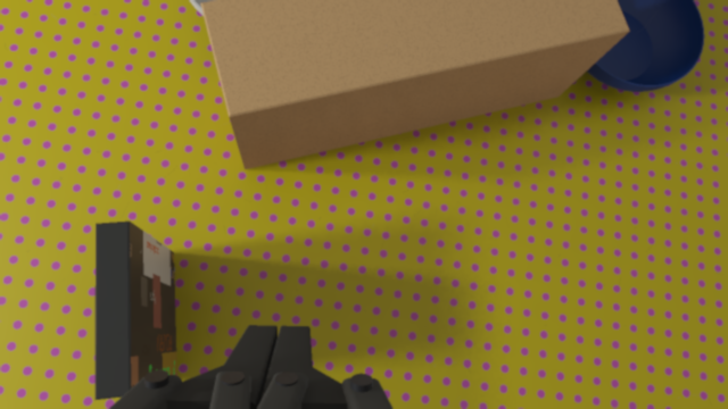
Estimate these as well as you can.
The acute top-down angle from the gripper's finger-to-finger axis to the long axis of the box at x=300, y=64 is 17 degrees.
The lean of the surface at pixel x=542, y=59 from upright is 0 degrees.
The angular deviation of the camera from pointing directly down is 15 degrees.
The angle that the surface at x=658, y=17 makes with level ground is 45 degrees.
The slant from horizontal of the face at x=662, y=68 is 44 degrees.
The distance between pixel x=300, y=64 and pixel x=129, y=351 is 5.9 inches.
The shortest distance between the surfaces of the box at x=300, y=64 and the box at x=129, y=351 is 2.5 inches.
